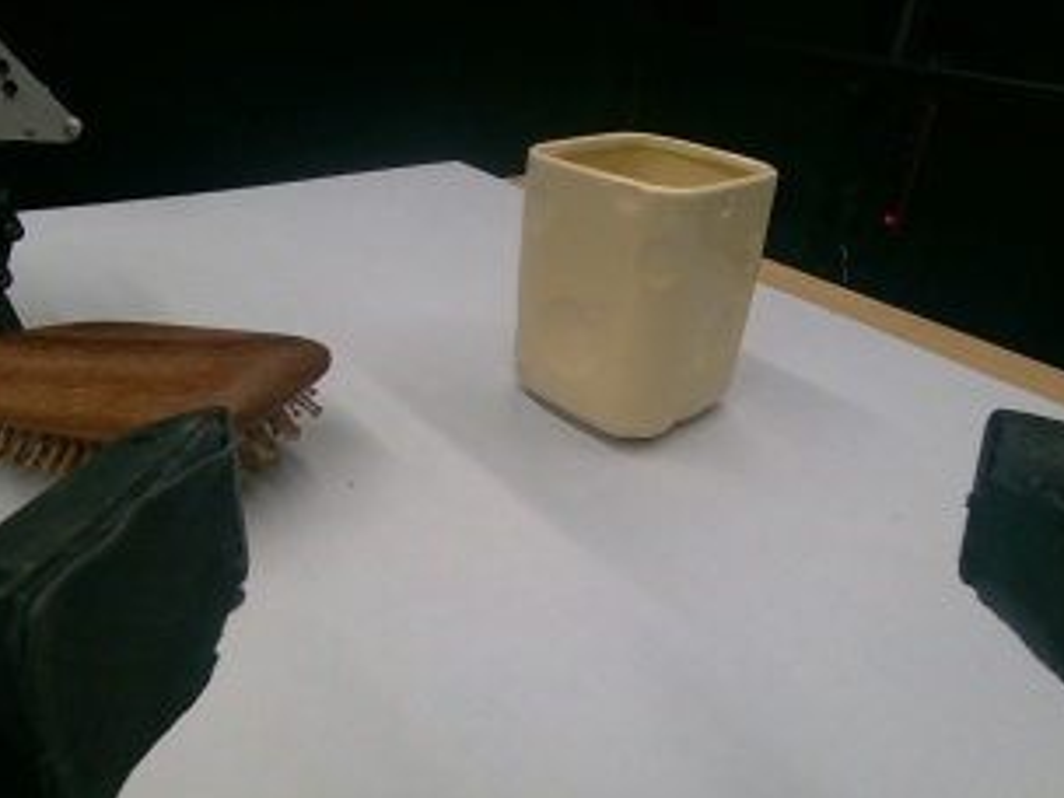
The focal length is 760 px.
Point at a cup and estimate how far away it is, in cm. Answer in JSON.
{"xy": [645, 201], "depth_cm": 26.4}
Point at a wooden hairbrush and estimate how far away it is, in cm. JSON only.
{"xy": [57, 386], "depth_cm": 25.3}
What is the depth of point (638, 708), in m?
0.206
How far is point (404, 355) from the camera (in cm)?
37.6
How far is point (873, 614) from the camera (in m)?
0.243
